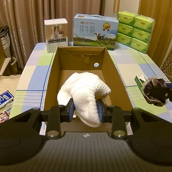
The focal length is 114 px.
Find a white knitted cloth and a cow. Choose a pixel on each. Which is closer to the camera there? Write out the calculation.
White knitted cloth: at (85, 92), depth ≈ 13.4 cm
Cow: at (102, 39), depth ≈ 69.6 cm
Depths: 13.4 < 69.6
Closer: white knitted cloth
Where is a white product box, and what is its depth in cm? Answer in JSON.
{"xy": [56, 35], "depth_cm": 61.0}
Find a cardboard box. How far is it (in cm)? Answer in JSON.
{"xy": [51, 73], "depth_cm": 34.5}
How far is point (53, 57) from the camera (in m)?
0.633
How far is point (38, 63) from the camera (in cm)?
58.4
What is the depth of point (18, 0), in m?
1.056
